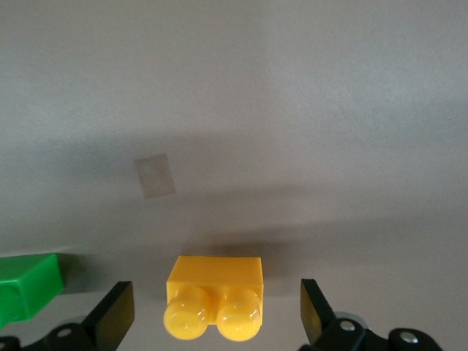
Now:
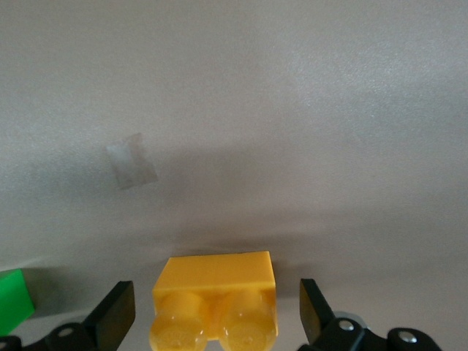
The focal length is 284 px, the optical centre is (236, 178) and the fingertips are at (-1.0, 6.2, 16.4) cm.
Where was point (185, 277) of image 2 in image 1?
[192, 273]
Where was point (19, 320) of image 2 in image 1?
[51, 296]
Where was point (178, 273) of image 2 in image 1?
[186, 270]
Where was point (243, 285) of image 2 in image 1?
[238, 284]
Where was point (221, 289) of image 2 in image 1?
[220, 286]
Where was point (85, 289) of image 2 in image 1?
[107, 274]
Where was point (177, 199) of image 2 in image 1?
[190, 209]
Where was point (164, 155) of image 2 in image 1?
[183, 173]
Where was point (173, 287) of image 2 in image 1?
[182, 281]
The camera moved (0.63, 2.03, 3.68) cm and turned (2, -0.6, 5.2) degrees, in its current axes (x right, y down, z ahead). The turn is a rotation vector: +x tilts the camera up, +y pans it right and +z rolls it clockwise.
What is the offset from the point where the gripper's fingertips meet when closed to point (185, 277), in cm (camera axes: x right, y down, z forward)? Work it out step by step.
Match in image 1: (192, 273)
Lens distortion: small
Without the rotation = (192, 273) rotated by (-2, 0.6, -5.2) degrees = (204, 288)
Disparity in x = 204 - 185 = 19 px
Pixels from centre = 204 - 236 = -32 px
Depth = (focal length * move right - pixels from centre * move ahead) / disparity = (284 * 0.63 - (-32) * 3.68) / 19 = (178.92 - (-117.76)) / 19 = 296.68 / 19 = 15.6 cm
Right of the camera = (x - centre x) * depth / focal length = (185 - 236) * 15.6 / 284 = -2.8 cm
Down from the camera = (y - centre y) * depth / focal length = (277 - 178) * 15.6 / 284 = 5.4 cm
From the fingertips = (right, down, depth) - fingertips = (-2.8, 5.4, 15.6) - (-1.0, 6.2, 16.4) = (-1.8, -0.8, -0.8) cm
If I closed now, would that point be between the fingertips? yes
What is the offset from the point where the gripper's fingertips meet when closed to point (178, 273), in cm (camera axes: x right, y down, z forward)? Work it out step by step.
Match in image 1: (186, 270)
Lens distortion: small
Without the rotation = (186, 270) rotated by (-2, 0.6, -5.2) degrees = (198, 285)
Disparity in x = 198 - 178 = 20 px
Pixels from centre = 198 - 236 = -38 px
Depth = (focal length * move right - pixels from centre * move ahead) / disparity = (284 * 0.63 - (-38) * 3.68) / 20 = (178.92 - (-139.84)) / 20 = 318.76 / 20 = 15.9 cm
Right of the camera = (x - centre x) * depth / focal length = (178 - 236) * 15.9 / 284 = -3.2 cm
Down from the camera = (y - centre y) * depth / focal length = (273 - 178) * 15.9 / 284 = 5.3 cm
From the fingertips = (right, down, depth) - fingertips = (-3.2, 5.3, 15.9) - (-1.0, 6.2, 16.4) = (-2.2, -0.9, -0.5) cm
If I closed now, would that point be between the fingertips? maybe
